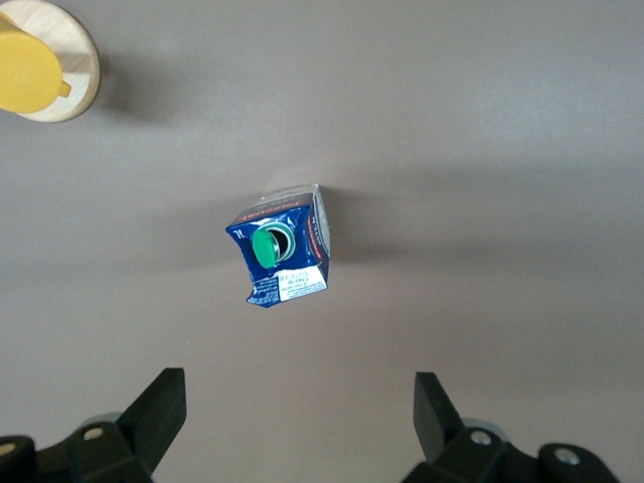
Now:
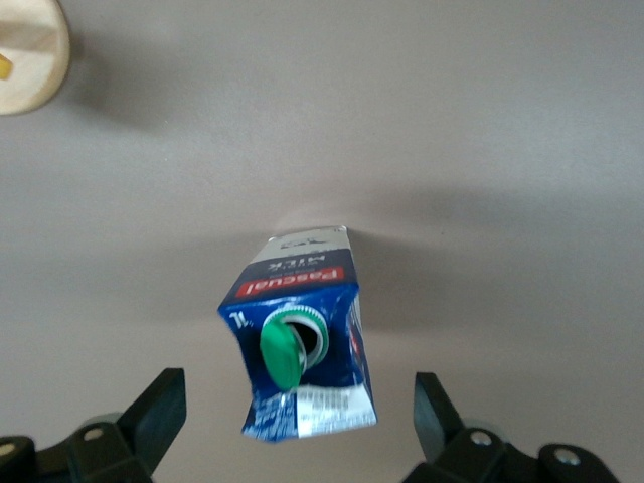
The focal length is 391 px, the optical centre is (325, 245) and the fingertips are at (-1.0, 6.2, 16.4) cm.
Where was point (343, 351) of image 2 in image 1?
[303, 247]
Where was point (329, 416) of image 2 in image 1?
[298, 286]
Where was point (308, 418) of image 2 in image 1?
[285, 289]
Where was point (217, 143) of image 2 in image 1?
[215, 129]
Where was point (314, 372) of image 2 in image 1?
[287, 262]
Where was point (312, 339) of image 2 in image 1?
[284, 241]
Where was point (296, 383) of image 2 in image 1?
[274, 263]
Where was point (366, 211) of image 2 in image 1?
[333, 172]
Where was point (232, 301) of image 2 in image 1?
[234, 224]
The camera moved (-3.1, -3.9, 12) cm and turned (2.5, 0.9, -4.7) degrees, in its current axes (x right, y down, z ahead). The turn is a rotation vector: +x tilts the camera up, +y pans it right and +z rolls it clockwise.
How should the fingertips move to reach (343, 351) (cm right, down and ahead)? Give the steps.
Same point in image 1: (303, 247)
Lens distortion: small
Without the rotation = (303, 247) rotated by (-2.5, -0.9, 4.7) degrees = (296, 262)
Shift in y = 262 - 351 = -89 px
Pixels from centre = 262 - 245 = 17 px
Depth = (focal length * move down - pixels from centre * move ahead) / shift = (391 * (-3.9) - 17 * 12) / (-89) = (-1524.9 - 204) / (-89) = -1728.9 / (-89) = 19.4 cm
Right of the camera = (x - centre x) * depth / focal length = (343 - 325) * 19.4 / 391 = 0.9 cm
Down from the camera = (y - centre y) * depth / focal length = (351 - 245) * 19.4 / 391 = 5.3 cm
Offset = (right, down, depth) - fingertips = (0.9, 5.3, 19.4) - (-1.0, 6.2, 16.4) = (1.9, -0.9, 3.0) cm
Would the fingertips close on that exact spot? no
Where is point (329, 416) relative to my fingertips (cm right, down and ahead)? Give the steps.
Same point in image 1: (298, 286)
Lens distortion: small
Without the rotation = (298, 286) rotated by (-2.5, -0.9, 4.7) degrees = (288, 301)
Shift in y = 301 - 416 = -115 px
Pixels from centre = 301 - 245 = 56 px
Depth = (focal length * move down - pixels from centre * move ahead) / shift = (391 * (-3.9) - 56 * 12) / (-115) = (-1524.9 - 672) / (-115) = -2196.9 / (-115) = 19.1 cm
Right of the camera = (x - centre x) * depth / focal length = (329 - 325) * 19.1 / 391 = 0.2 cm
Down from the camera = (y - centre y) * depth / focal length = (416 - 245) * 19.1 / 391 = 8.4 cm
Offset = (right, down, depth) - fingertips = (0.2, 8.4, 19.1) - (-1.0, 6.2, 16.4) = (1.2, 2.2, 2.7) cm
Would the fingertips close on that exact spot? no
